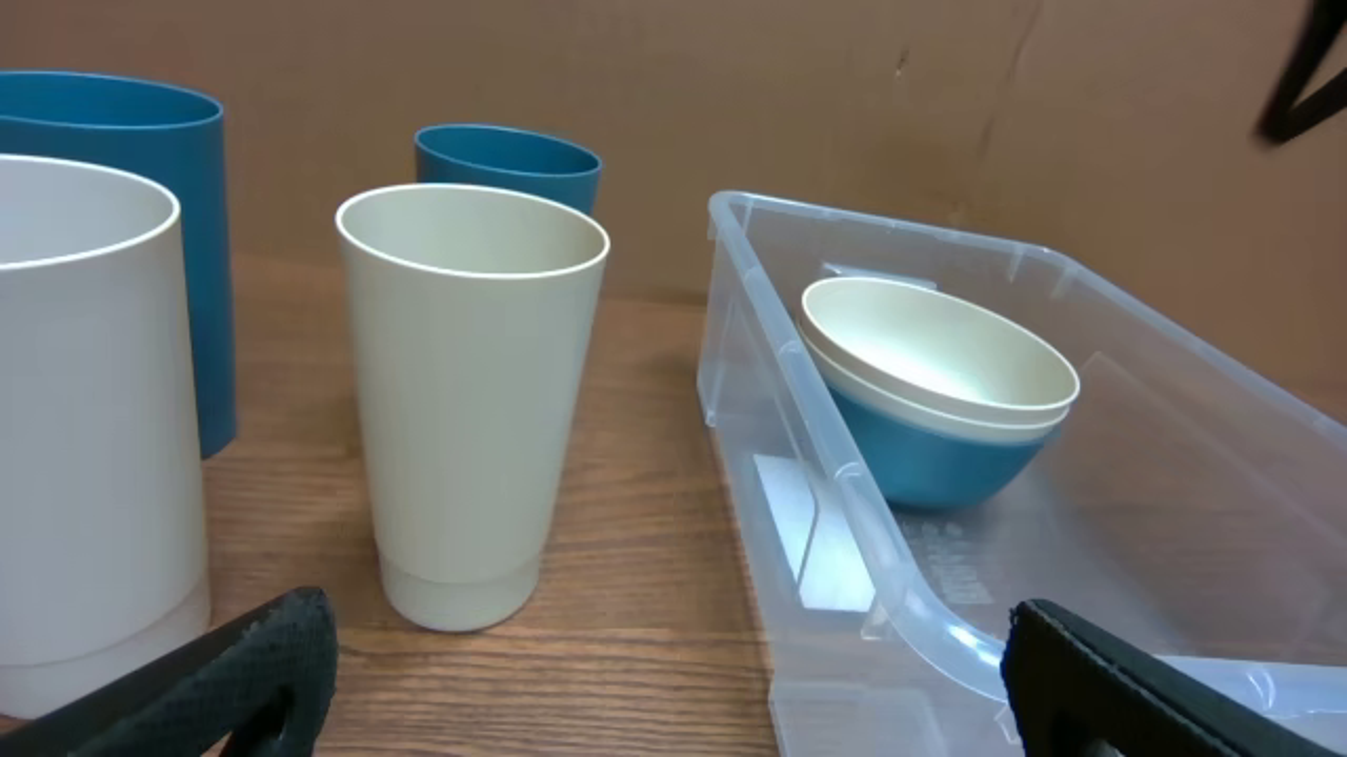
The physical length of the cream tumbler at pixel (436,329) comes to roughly 17.6 centimeters.
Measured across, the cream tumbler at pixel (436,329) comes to 7.4 centimeters.
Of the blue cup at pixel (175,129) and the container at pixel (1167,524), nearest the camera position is the blue cup.
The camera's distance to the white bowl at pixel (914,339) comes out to 47.4 centimeters.
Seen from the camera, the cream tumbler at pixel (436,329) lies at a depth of 20.4 centimeters.
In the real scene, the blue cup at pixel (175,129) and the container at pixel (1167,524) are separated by 51.9 centimeters, point to point.
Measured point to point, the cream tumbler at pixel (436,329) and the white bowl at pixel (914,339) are 35.9 centimeters apart.
